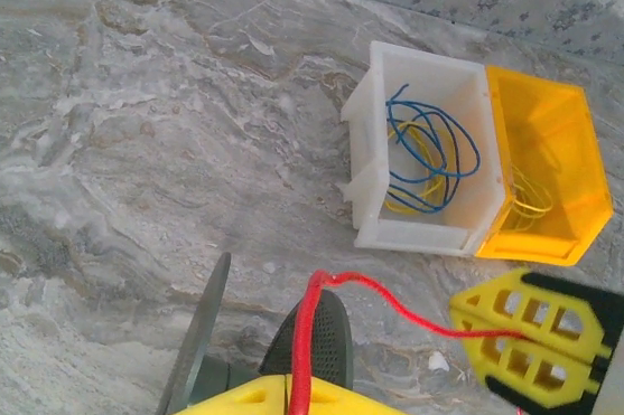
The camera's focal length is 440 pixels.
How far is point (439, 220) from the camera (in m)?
0.43
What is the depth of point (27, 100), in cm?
38.0
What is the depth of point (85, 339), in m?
0.34
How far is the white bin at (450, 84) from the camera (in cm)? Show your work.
Real span ≈ 18.5 cm
Edge pixels: (420, 51), (426, 251)
Apparent span = √((426 - 420)² + (251 - 51)²) = 200 px
Depth = focal length · real span / apparent span = 440 · 18.5 / 200 = 40.7 cm
